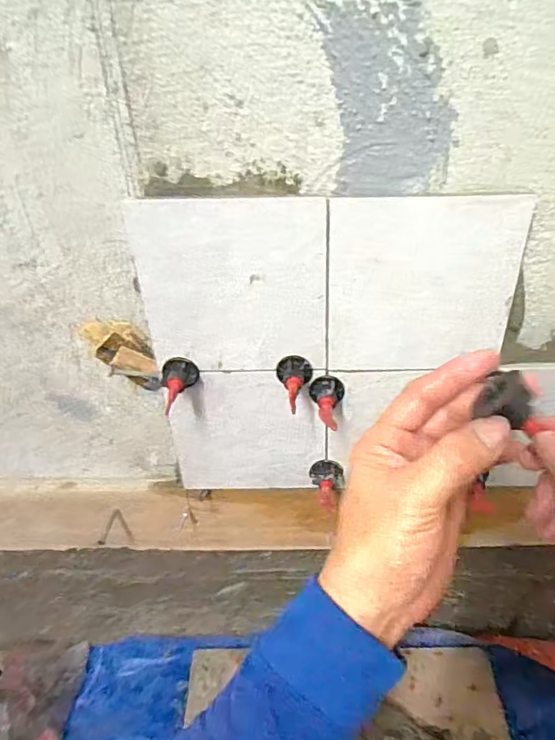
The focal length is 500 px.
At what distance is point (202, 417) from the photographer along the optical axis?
0.48 m

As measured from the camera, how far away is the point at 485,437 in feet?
0.81

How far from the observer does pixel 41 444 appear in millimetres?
534

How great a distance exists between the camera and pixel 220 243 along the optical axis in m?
0.38

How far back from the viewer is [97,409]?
1.666 feet

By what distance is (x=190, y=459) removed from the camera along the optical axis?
1.665 ft

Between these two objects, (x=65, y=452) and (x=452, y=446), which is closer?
(x=452, y=446)

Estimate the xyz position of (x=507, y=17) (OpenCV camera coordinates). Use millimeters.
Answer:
(144, -221, 310)

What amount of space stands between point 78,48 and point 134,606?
0.64 metres

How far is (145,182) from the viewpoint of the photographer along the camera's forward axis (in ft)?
1.26

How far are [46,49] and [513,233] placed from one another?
345mm

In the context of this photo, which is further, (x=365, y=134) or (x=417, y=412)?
(x=365, y=134)

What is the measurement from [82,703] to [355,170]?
0.76 metres

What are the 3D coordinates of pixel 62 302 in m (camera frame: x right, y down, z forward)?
(-0.183, -0.058, 0.443)

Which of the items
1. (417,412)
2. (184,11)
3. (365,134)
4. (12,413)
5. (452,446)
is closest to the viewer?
(452,446)

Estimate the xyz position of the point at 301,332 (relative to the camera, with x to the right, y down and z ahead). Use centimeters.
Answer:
(2.1, -3.1, 42.5)

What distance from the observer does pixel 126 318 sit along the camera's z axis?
44.7cm

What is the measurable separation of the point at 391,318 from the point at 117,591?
525 millimetres

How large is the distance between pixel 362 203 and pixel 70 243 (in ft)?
0.76

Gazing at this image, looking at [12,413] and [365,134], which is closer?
[365,134]

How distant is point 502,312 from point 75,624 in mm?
682

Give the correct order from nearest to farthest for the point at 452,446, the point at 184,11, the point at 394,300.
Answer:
the point at 452,446 < the point at 184,11 < the point at 394,300

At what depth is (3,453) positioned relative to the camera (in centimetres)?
54.8
